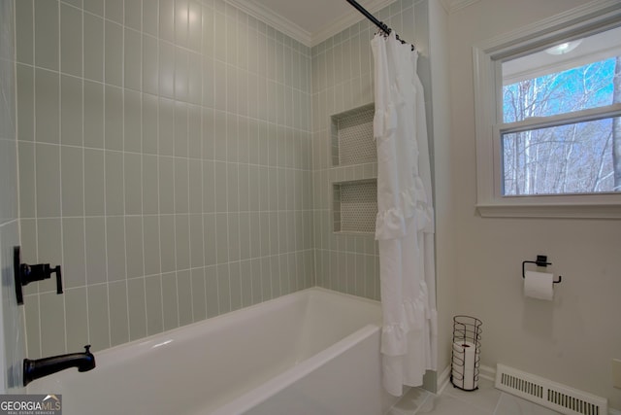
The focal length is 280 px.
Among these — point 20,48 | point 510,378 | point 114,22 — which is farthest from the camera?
point 510,378

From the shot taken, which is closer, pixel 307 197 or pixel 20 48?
pixel 20 48

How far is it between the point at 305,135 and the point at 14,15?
162cm

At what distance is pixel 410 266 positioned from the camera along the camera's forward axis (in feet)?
4.87

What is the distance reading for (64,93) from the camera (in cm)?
121

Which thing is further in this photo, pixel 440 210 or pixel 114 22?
pixel 440 210

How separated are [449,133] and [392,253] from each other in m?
1.02

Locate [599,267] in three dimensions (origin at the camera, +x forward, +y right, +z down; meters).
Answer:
(1.46, 1.52, 0.32)

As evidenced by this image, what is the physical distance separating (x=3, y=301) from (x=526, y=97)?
93.3 inches

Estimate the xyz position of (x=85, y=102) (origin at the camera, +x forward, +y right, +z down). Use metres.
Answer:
(1.26, -1.02, -0.48)

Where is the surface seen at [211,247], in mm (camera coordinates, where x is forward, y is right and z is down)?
(1659, -597, 239)

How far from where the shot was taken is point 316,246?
2.27m

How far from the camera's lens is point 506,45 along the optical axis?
171cm

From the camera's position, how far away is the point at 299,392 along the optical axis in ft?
3.54

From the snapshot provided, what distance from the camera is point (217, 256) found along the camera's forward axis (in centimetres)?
169

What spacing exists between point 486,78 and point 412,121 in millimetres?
749

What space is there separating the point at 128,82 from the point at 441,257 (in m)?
2.01

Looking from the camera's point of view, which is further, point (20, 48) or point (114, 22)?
point (114, 22)

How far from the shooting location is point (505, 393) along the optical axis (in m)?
1.66

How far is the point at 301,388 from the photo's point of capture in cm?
109

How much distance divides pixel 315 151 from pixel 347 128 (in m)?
0.31

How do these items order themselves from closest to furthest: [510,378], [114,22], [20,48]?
[20,48], [114,22], [510,378]

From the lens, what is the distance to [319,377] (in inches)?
46.0
